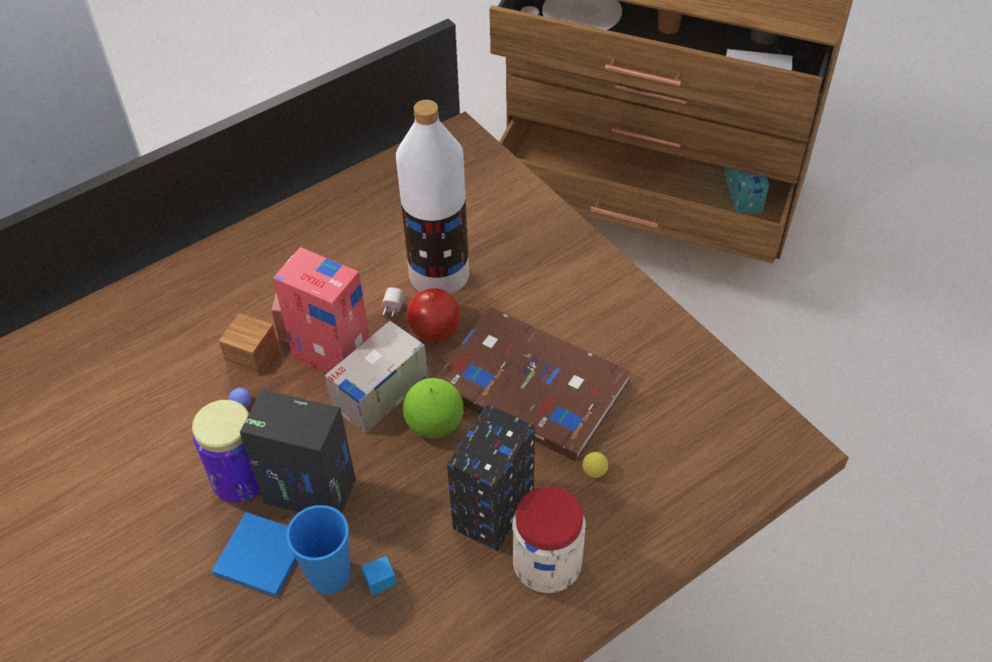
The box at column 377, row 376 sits 1.44 metres from the camera.
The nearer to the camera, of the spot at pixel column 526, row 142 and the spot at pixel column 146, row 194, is the spot at pixel column 146, row 194.
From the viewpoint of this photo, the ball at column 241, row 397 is 1.48 metres away.
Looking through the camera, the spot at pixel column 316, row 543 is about 1.33 metres away.
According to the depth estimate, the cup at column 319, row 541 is 1.33 metres from the camera.
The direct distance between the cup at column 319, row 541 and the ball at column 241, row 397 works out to 0.26 metres.
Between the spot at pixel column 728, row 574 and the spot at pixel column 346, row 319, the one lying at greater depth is the spot at pixel column 728, row 574.
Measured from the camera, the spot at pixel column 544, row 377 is 1.51 metres away.
